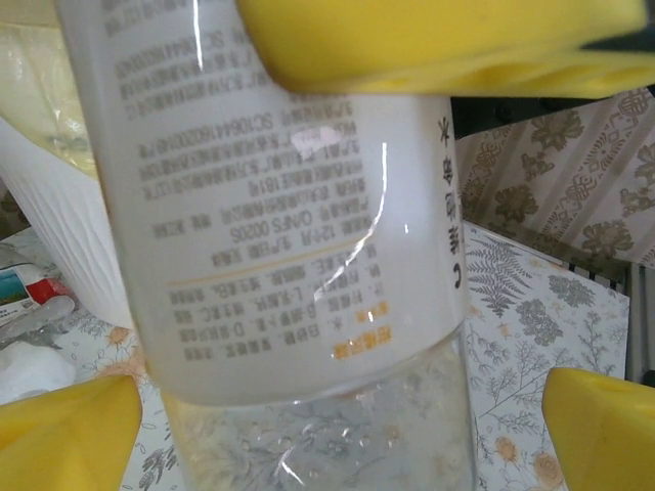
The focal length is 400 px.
Q: Compute the depth of the surface at 251,323 in camera coordinates.
A: 58 millimeters
Q: Estimate how far from the lens the surface at 638,273 is.
A: 583 millimeters
Q: Between the surface at 539,172 and the surface at 631,131, how far is it?
A: 121 millimeters
Q: What's the additional depth of the surface at 539,172 compared with the surface at 168,446?
A: 259 millimeters
Q: What distance separates the surface at 631,131 from the camera?
A: 511 millimeters
Q: What's the depth of the surface at 515,398 in this frame?
A: 412 millimeters
